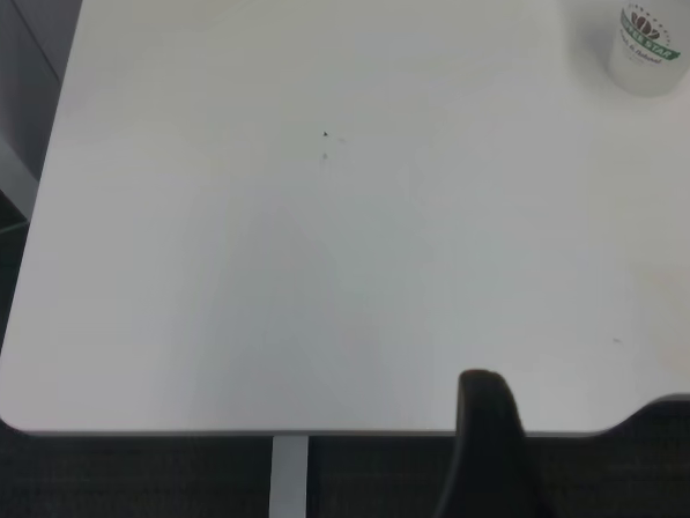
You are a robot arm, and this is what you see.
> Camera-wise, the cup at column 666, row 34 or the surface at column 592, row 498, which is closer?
The cup at column 666, row 34
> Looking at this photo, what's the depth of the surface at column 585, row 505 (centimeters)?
Approximately 112.7 centimetres
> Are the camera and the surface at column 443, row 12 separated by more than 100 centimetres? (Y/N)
N
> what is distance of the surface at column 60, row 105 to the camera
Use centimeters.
Approximately 59.7 centimetres
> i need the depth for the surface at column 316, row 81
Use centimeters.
Approximately 59.7 centimetres
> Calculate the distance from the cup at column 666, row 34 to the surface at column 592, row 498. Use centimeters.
Approximately 83.8 centimetres
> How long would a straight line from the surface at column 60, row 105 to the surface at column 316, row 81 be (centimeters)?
Approximately 21.2 centimetres
